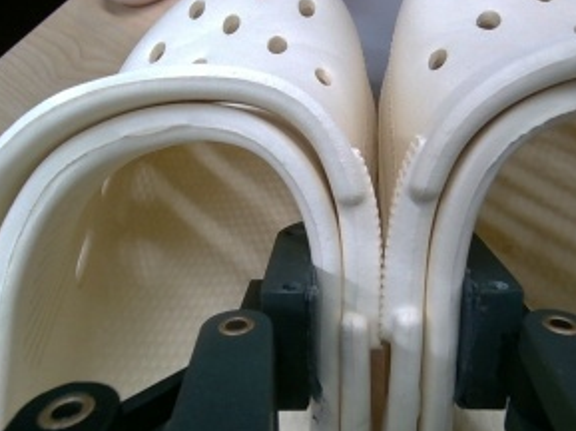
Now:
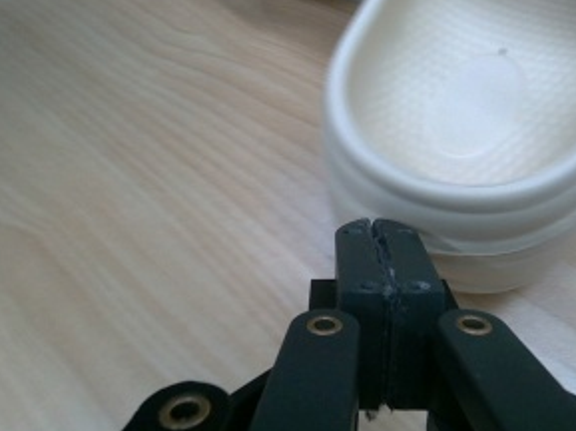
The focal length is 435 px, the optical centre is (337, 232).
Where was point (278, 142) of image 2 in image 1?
hidden
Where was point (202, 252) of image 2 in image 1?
hidden
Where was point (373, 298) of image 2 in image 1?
on the gripper
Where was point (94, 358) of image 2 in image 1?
hidden
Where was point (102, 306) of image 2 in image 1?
hidden
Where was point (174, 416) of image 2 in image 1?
on the gripper
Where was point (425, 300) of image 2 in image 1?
on the gripper
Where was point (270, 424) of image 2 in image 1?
on the gripper
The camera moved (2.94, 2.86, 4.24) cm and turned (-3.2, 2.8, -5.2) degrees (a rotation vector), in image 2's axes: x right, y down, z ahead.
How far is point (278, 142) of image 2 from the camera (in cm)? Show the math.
In image 1: hidden, so can't triangulate
Depth ≈ 18.6 cm
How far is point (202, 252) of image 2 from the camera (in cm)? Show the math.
In image 1: hidden, so can't triangulate
Depth ≈ 16.9 cm
